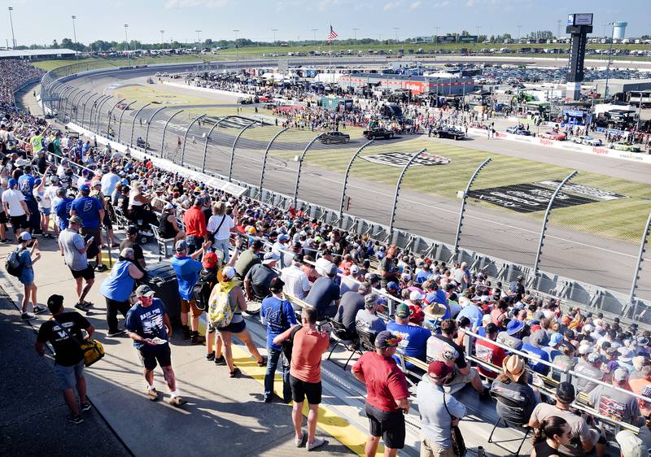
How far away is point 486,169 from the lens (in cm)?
3838

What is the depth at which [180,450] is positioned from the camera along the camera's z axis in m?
6.19

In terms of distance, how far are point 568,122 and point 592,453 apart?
5979 cm

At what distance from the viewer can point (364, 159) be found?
40312 mm

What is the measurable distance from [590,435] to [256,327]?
5.42 metres

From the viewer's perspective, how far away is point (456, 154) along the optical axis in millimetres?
43406

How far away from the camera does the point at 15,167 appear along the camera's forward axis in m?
15.7

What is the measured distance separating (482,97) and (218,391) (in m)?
76.2

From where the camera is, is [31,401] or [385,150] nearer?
[31,401]

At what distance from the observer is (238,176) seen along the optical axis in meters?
33.9

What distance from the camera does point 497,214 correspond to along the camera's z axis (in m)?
27.0

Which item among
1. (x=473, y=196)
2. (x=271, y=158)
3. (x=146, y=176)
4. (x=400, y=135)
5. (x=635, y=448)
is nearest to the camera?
(x=635, y=448)

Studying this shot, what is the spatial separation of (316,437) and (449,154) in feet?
128

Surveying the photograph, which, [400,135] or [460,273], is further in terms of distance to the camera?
[400,135]

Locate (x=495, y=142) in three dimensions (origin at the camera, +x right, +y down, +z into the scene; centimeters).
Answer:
(1490, -754, 4944)

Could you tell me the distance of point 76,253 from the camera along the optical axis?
9266 millimetres

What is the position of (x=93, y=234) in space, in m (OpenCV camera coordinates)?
(-4.63, 0.12, 11.25)

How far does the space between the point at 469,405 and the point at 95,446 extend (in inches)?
174

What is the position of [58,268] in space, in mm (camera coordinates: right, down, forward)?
(-5432, 819, 11438)

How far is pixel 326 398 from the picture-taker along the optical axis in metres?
7.27

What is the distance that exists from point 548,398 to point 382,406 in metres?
2.51

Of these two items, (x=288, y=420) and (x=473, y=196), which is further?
(x=473, y=196)

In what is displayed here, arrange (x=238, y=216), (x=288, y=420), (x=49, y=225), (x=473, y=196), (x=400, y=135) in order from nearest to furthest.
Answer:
(x=288, y=420), (x=49, y=225), (x=238, y=216), (x=473, y=196), (x=400, y=135)
